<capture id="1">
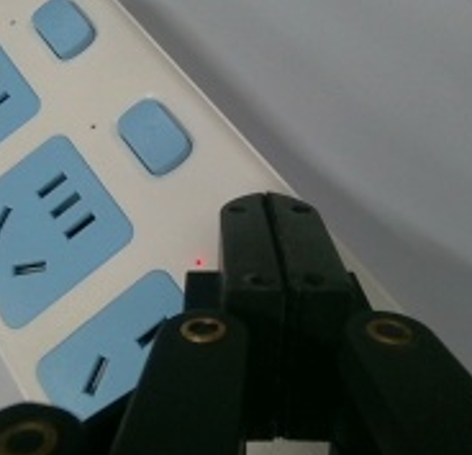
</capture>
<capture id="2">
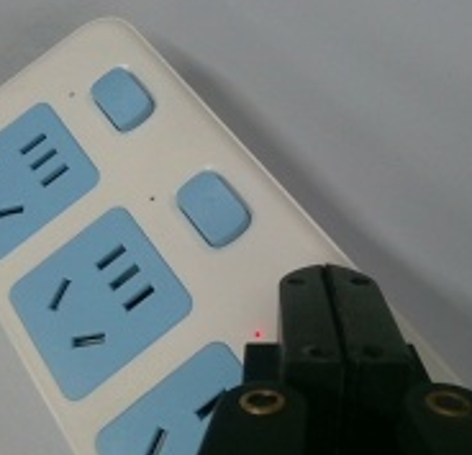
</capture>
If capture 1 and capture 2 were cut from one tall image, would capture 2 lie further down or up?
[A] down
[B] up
B

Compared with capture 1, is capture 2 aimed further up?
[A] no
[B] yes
B

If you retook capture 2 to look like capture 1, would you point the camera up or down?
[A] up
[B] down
B

